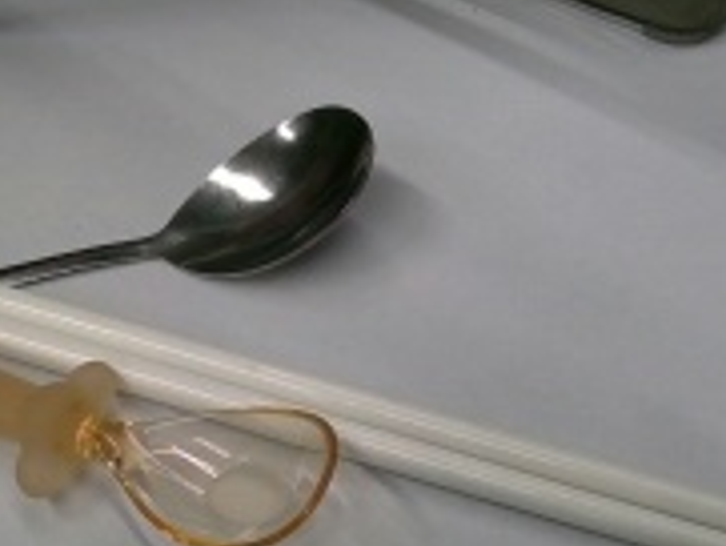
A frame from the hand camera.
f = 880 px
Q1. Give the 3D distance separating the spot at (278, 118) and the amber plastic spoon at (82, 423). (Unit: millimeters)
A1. About 100mm apart.

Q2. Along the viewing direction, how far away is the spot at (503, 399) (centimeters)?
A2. The depth is 15.6cm.

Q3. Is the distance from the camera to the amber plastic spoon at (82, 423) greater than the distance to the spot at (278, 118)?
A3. No

